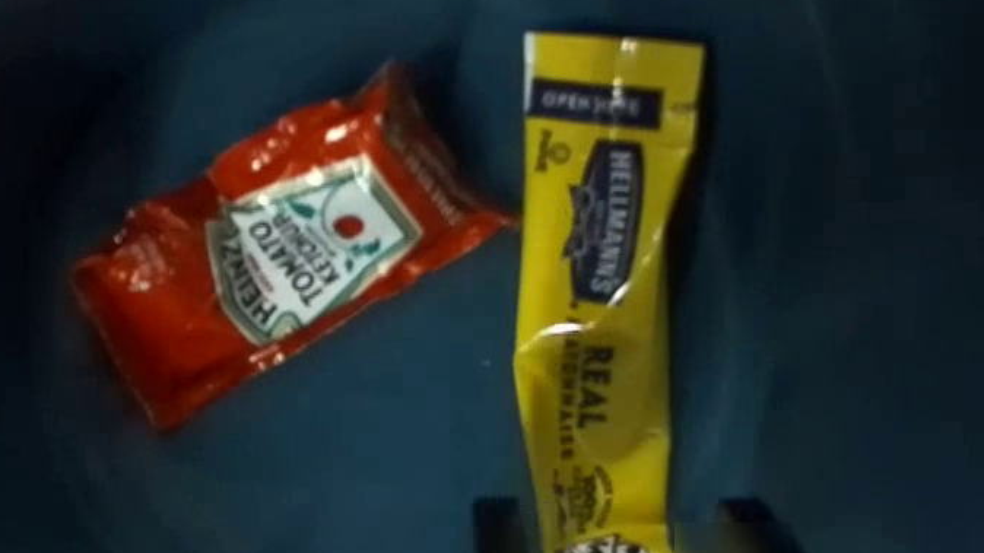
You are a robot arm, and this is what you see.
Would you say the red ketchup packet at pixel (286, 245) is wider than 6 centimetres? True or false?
false
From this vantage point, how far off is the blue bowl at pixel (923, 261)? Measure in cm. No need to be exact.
16
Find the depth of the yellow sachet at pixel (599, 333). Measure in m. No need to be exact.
0.18
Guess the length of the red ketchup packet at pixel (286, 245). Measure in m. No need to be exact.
0.06
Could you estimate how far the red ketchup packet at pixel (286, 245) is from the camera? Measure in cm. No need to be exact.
17
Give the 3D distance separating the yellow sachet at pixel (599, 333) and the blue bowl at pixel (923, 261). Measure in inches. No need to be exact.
2
